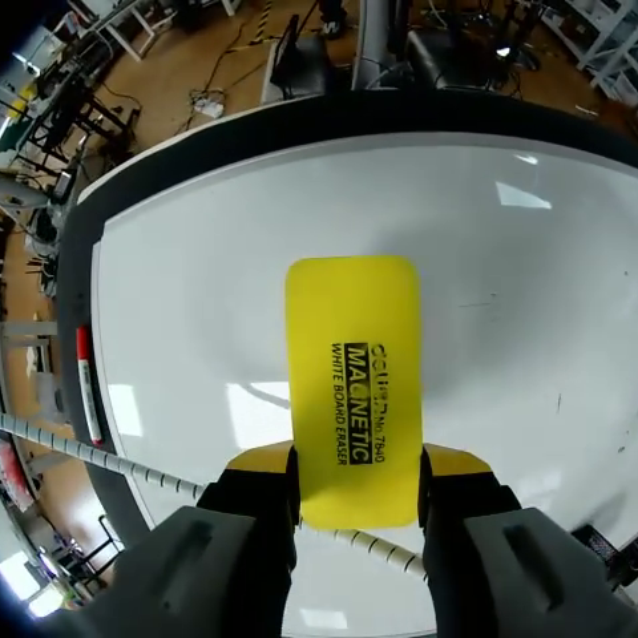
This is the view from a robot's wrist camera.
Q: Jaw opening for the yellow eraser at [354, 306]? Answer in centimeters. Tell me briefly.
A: About 4.3 centimeters.
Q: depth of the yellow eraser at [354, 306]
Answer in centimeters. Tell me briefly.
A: Approximately 9.2 centimeters.
